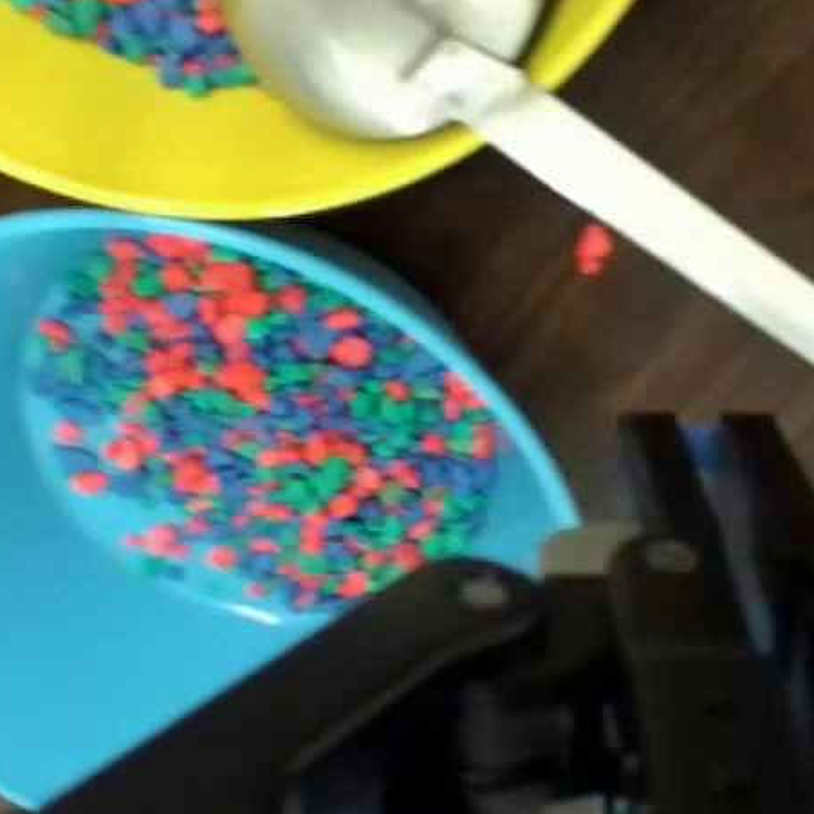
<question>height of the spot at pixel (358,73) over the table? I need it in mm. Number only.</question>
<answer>70</answer>
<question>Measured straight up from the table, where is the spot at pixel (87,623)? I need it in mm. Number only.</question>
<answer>28</answer>
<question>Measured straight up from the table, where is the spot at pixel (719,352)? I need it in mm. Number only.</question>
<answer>0</answer>
